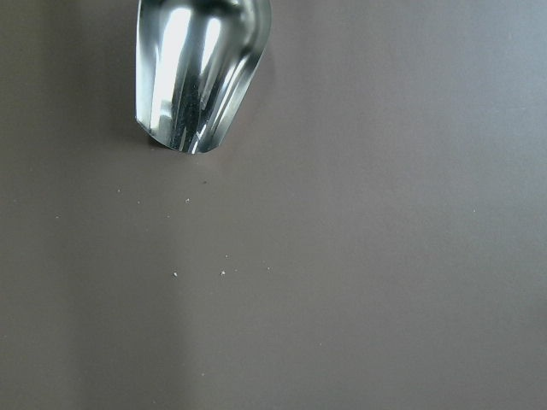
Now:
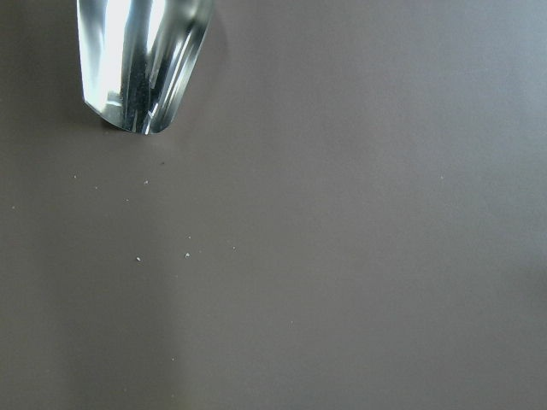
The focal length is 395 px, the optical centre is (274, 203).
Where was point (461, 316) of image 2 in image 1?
[486, 347]
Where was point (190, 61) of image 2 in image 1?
[241, 85]
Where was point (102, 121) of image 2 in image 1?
[149, 139]
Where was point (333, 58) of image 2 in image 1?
[376, 89]
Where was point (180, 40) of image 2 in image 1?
[233, 64]
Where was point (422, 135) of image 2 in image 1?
[458, 169]
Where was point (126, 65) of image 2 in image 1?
[178, 85]
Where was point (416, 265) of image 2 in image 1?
[445, 295]
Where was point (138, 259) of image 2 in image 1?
[175, 274]
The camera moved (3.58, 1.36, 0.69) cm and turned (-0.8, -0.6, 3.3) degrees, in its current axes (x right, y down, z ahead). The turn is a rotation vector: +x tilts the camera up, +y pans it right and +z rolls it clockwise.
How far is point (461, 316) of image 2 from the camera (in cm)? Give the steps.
Same point in image 1: (486, 347)
Lens distortion: small
With the camera's turn undone = (486, 347) rotated by (0.8, 0.6, -3.3) degrees = (498, 329)
Parallax in x = 498 - 461 = 37 px
Pixels from centre = 498 - 274 = 224 px
Depth = (focal length × move right - pixels from centre × move ahead) / parallax = (395 × 3.58 - 224 × 0.69) / 37 = (1414.1 - 154.56) / 37 = 1259.54 / 37 = 34.0 cm
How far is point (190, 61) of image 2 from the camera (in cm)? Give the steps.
Same point in image 1: (241, 85)
Lens distortion: small
With the camera's turn undone = (241, 85) rotated by (0.8, 0.6, -3.3) degrees = (238, 81)
Parallax in x = 238 - 190 = 48 px
Pixels from centre = 238 - 274 = -36 px
Depth = (focal length × move right - pixels from centre × move ahead) / parallax = (395 × 3.58 - (-36) × 0.69) / 48 = (1414.1 - (-24.84)) / 48 = 1438.94 / 48 = 30.0 cm
